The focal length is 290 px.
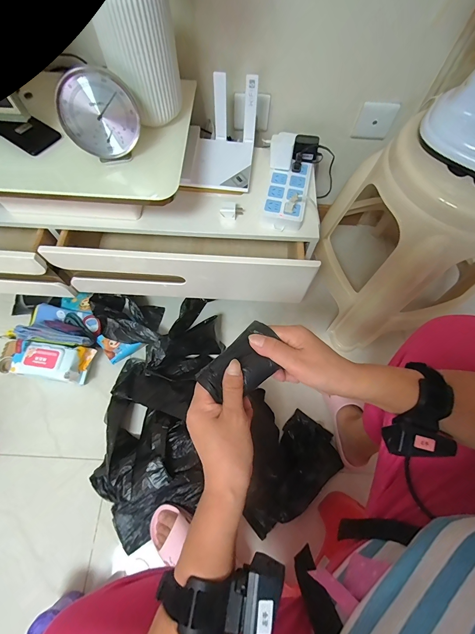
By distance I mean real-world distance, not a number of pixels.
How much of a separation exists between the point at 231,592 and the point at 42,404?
0.73m

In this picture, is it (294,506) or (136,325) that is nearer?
(294,506)

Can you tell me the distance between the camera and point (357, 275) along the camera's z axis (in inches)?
38.98

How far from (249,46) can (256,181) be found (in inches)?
10.13

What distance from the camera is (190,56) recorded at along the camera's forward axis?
24.46 inches

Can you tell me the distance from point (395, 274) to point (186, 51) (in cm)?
65.4

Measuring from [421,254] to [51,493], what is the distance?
977 mm

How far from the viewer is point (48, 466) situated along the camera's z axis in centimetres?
71.3

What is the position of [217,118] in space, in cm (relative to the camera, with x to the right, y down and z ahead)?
(-4.5, -44.7, 64.7)

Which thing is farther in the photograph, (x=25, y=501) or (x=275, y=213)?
(x=25, y=501)

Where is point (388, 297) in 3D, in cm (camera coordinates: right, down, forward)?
(35.1, -4.4, 66.8)

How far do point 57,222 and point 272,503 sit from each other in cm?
79.5

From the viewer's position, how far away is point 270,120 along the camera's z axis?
731mm

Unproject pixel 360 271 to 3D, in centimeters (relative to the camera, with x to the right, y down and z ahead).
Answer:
(42.7, -15.7, 99.6)

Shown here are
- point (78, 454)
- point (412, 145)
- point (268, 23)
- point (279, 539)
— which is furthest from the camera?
point (78, 454)

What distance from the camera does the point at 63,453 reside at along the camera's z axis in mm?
725

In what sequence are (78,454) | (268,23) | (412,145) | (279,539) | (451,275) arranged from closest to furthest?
(412,145), (268,23), (279,539), (78,454), (451,275)

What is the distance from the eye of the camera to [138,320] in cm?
80.7

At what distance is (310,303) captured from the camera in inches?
35.05

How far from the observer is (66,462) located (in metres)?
0.72

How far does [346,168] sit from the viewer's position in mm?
851

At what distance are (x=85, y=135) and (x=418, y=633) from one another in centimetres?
72.3

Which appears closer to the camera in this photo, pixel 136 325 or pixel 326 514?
pixel 326 514
